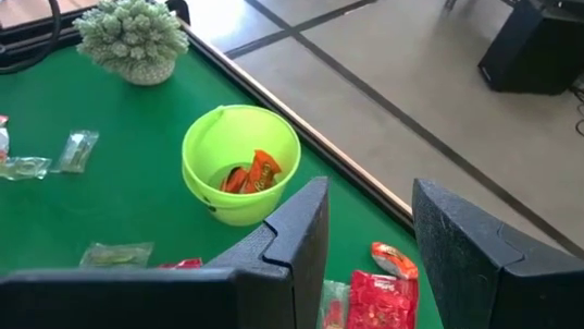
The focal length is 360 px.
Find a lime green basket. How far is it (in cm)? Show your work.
Pixel: (237, 129)
Edge pixels: (208, 209), (265, 109)
Apparent size = sqrt((265 - 208)**2 + (209 - 109)**2) = 115 px
True size ~ 15.4 cm
Depth = focal length * true size / apparent size = 360 * 15.4 / 115 = 48.2 cm
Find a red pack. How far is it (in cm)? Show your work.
Pixel: (383, 293)
Edge pixels: (349, 301), (416, 307)
Apparent size = sqrt((416 - 349)**2 + (307 - 301)**2) = 67 px
True size ~ 9.2 cm
Depth = focal length * true size / apparent size = 360 * 9.2 / 67 = 49.4 cm
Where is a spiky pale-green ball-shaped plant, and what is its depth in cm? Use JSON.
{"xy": [134, 36], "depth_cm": 53.6}
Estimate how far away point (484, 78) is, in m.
2.437
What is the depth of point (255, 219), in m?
0.495
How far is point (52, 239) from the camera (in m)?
0.440
